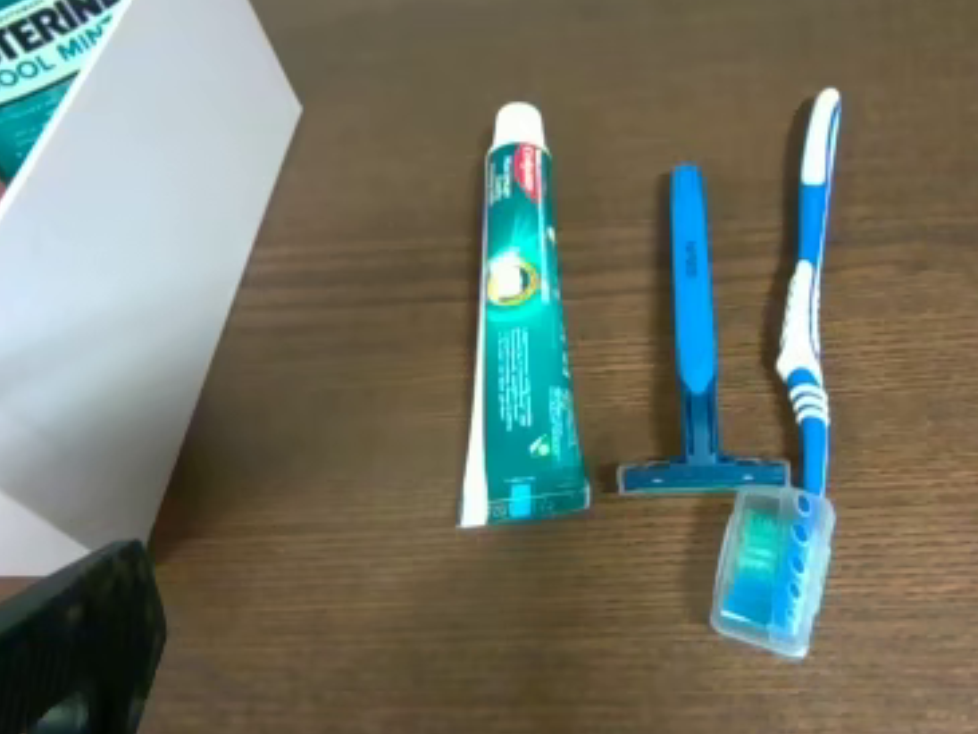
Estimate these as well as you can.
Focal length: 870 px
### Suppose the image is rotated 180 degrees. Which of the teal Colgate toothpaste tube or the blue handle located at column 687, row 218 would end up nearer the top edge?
The teal Colgate toothpaste tube.

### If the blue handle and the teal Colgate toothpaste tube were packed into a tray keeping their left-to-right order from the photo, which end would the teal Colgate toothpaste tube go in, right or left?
Left.

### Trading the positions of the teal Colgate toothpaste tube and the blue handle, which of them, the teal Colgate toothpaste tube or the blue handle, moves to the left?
The blue handle.

